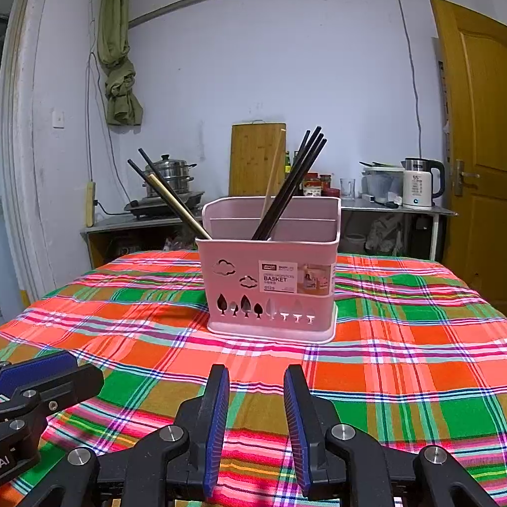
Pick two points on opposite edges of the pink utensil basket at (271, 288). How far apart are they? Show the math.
Actual size ≈ 13.9 cm
Edge pixels: (201, 264), (334, 270)
Size in the image = √((334 - 201)² + (270 - 264)²) = 133 px
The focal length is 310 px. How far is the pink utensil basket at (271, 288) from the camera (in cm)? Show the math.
Depth = focal length × actual size / size in the image = 310 × 13.9 / 133 = 32.4 cm
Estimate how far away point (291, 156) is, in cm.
160.1
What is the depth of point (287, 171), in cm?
160.3
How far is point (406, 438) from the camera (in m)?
0.185
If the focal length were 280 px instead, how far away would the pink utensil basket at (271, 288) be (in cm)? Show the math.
Depth = focal length × actual size / size in the image = 280 × 13.9 / 133 = 29.3 cm
